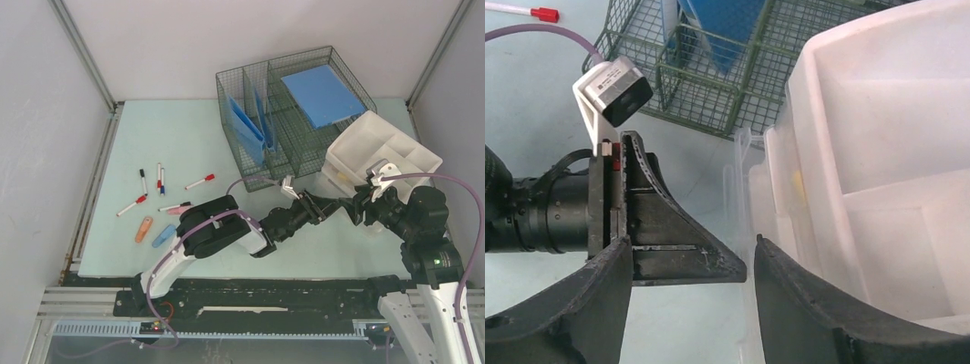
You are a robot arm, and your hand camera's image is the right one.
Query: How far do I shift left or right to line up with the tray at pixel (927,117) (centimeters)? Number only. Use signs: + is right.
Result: 14.0
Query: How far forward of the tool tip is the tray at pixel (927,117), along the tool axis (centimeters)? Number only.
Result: 10.4
